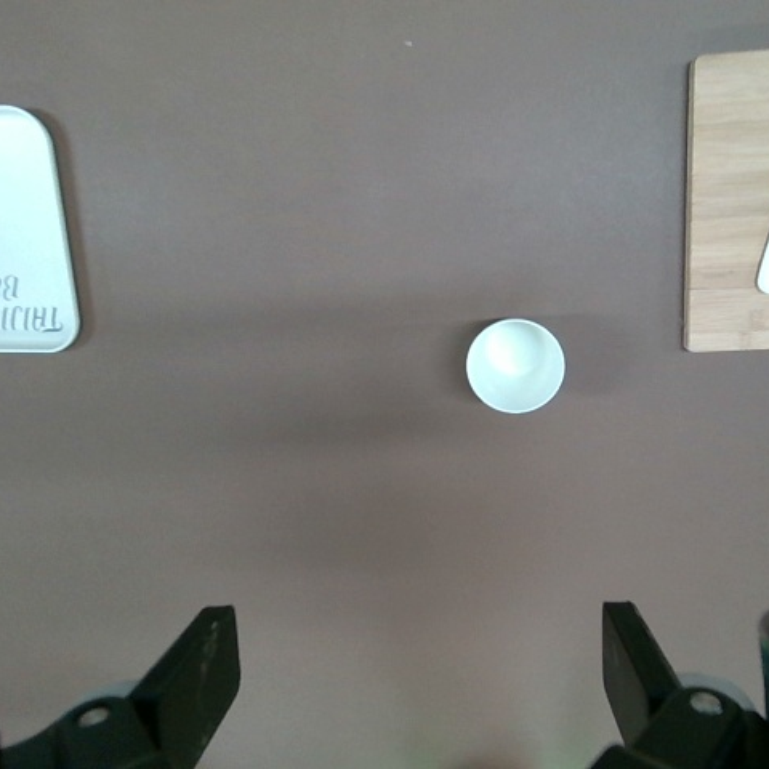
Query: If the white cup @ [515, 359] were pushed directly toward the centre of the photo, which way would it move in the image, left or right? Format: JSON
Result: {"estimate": "left"}
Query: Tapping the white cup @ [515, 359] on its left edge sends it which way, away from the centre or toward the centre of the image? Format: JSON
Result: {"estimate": "away from the centre"}
